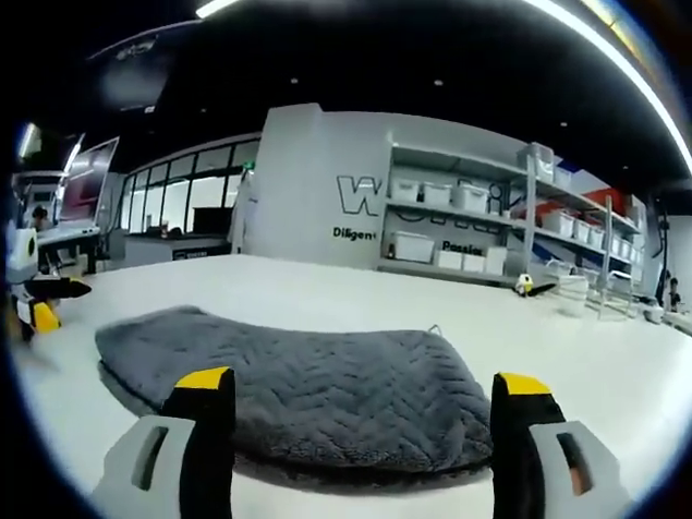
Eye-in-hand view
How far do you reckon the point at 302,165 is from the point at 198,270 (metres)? 2.332 m
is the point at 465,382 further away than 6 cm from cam yes
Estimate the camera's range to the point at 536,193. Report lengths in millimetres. 2041 mm
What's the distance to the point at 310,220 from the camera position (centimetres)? 275.6 cm
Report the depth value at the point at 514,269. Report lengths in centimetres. 197.3 cm
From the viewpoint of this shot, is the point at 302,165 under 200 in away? yes
